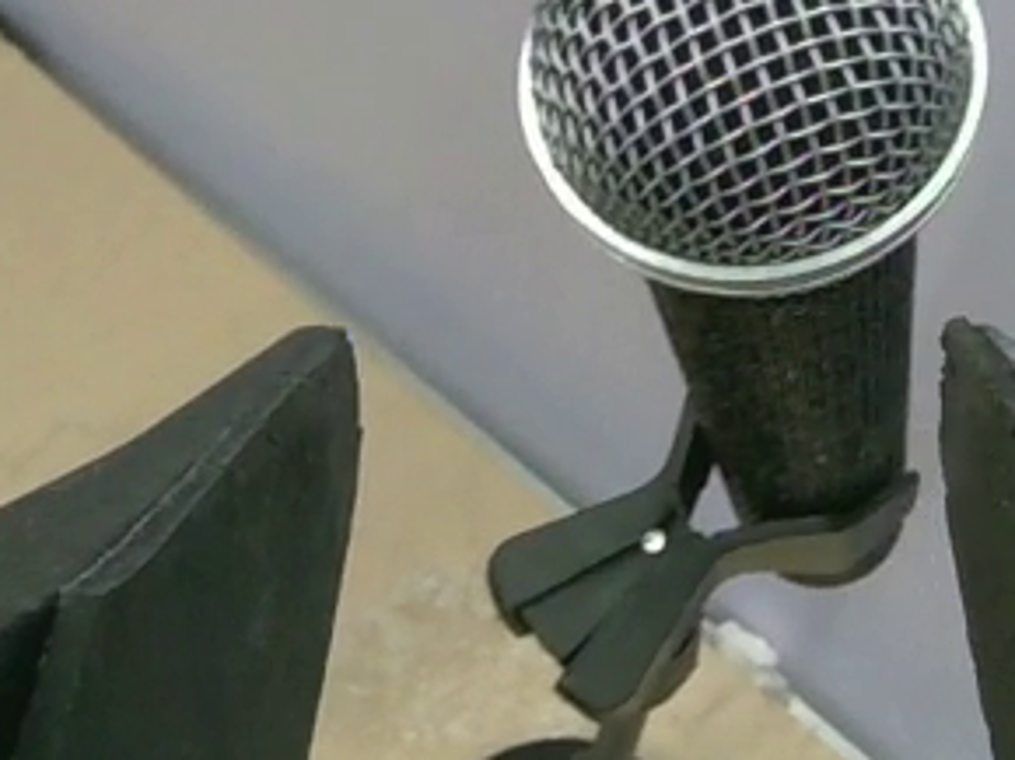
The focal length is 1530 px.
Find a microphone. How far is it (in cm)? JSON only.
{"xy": [754, 40], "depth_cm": 15.8}
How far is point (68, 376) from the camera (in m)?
0.640
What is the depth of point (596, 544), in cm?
28.8
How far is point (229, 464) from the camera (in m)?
0.101
